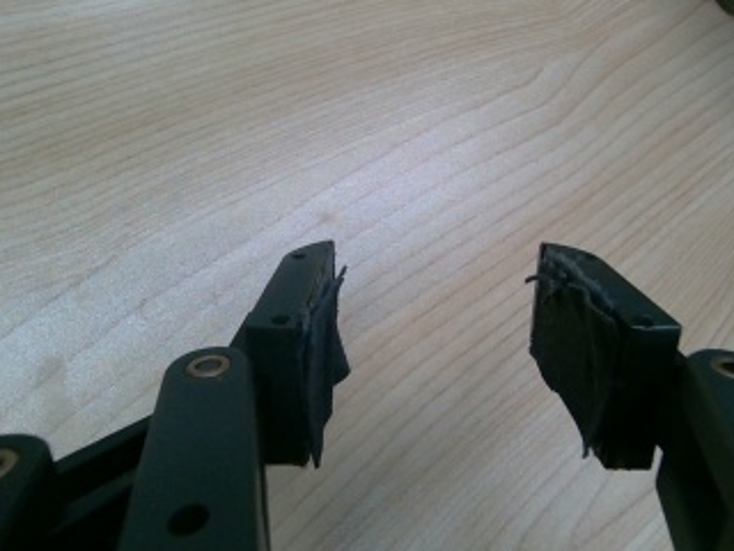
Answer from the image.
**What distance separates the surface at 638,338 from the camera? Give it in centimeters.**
6.9 cm, roughly.

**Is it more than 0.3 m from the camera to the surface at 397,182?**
no

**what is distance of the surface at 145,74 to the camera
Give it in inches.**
Maybe 5.5 in.

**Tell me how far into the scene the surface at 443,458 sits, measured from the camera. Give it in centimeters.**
I'd say 13.4 cm.

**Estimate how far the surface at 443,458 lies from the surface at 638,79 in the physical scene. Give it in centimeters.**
That's roughly 17.5 cm.

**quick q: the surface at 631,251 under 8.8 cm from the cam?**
no

